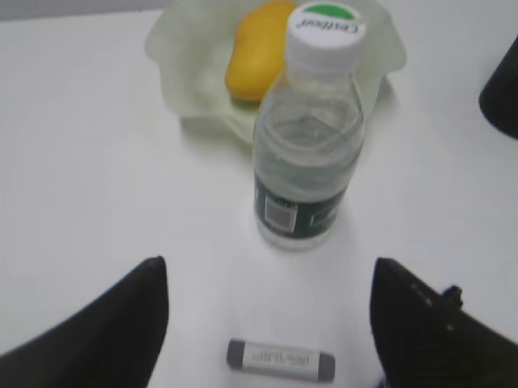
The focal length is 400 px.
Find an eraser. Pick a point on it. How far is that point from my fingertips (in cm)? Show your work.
Where the fingertips would meet: pixel (268, 297), depth ≈ 12.0 cm
Eraser: pixel (306, 364), depth ≈ 23.7 cm
Forward = object depth - fingertip depth = 23.7 - 12.0 = 11.7 cm
Right of the fingertips ≈ 2.5 cm
Down from the fingertips ≈ 7.4 cm
Straight-line distance = sqrt(forward^2 + right^2 + down^2) = sqrt(11.7^2 + 2.5^2 + 7.4^2) = 14.1 cm
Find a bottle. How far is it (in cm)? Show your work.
Pixel: (308, 133)
Edge pixels: (260, 109), (362, 141)
Span in pixels = sqrt((362 - 260)^2 + (141 - 109)^2) = 107 px
Real span ≈ 5.4 cm
Depth = focal length * real span / span in pixels = 400 * 5.4 / 107 = 20.2 cm
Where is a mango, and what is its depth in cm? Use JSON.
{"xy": [256, 64], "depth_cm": 32.1}
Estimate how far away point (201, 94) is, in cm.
34.9
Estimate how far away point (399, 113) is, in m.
0.353
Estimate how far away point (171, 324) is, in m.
0.259
